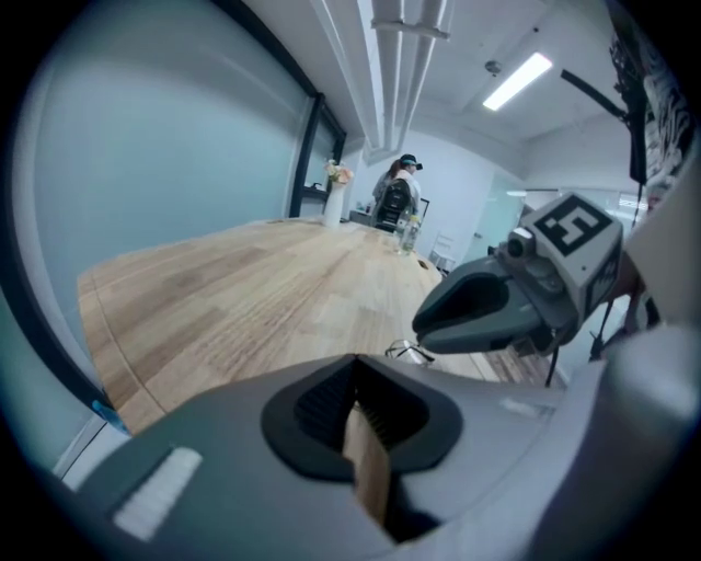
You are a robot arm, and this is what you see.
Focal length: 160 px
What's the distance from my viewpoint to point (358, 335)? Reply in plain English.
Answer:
220 millimetres or so.
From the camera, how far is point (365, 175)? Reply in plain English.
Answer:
Estimated at 3020 millimetres.
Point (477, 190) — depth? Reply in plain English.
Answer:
I'd estimate 2678 millimetres.
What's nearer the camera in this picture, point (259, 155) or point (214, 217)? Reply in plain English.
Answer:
point (214, 217)
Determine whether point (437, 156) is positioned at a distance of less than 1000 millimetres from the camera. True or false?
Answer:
False
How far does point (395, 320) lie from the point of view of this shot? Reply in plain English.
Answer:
Estimated at 273 millimetres.
